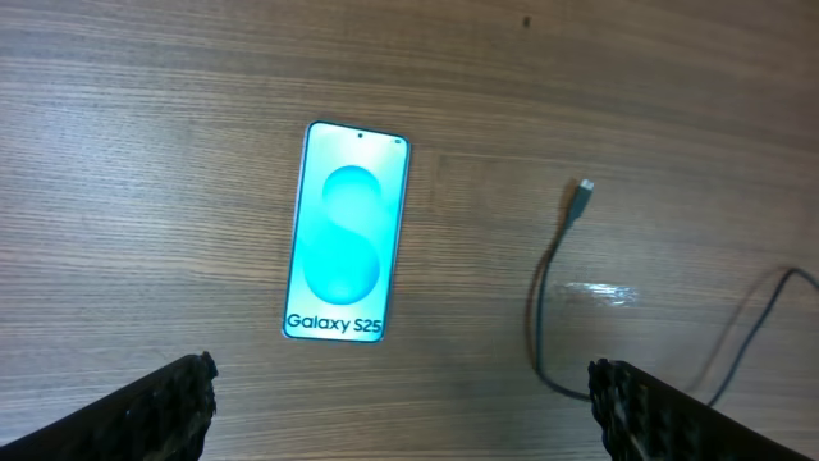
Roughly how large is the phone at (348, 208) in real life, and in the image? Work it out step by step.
True span ~ 14.4 cm
Edges: (332, 339), (359, 128)
Span in the image = sqrt((359 - 332)**2 + (339 - 128)**2) = 213 px
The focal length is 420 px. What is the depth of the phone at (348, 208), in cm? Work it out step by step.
Depth = focal length * true span / span in the image = 420 * 14.4 / 213 = 28.4 cm
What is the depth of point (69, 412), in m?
0.253
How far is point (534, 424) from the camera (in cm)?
33.3
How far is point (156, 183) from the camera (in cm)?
25.8
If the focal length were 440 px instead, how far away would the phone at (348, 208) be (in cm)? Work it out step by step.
Depth = focal length * true span / span in the image = 440 * 14.4 / 213 = 29.7 cm
